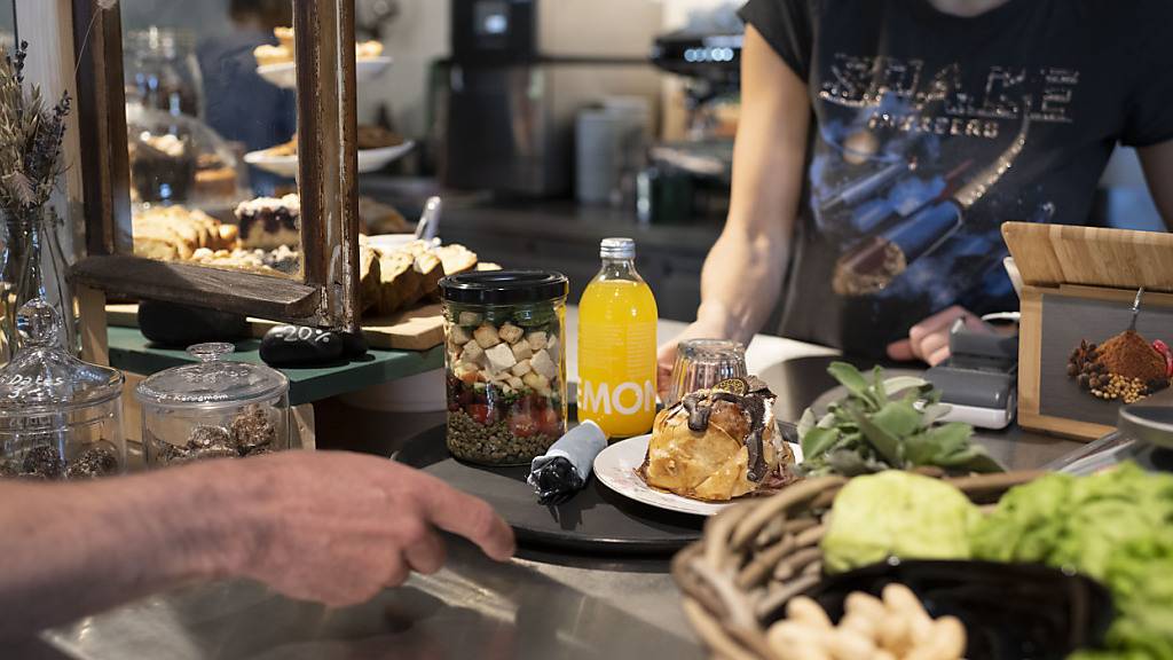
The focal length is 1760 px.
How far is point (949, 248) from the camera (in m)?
2.14
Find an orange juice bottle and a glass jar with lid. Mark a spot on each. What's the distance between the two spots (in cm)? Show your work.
Orange juice bottle: pixel (616, 344), depth ≈ 161.8 cm
Glass jar with lid: pixel (505, 364), depth ≈ 153.8 cm
Difference in the image plane ≈ 9.9 cm
Depth difference = 161.8 − 153.8 = 8.0 cm
Total distance = √(difference in the image plane² + depth difference²) = √(9.9² + 8.0²) = 12.7 cm
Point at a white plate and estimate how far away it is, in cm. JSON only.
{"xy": [637, 489], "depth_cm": 146.5}
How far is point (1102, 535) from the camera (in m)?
1.12
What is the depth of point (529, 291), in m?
1.53
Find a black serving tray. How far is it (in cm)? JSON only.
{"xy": [564, 520], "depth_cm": 144.6}
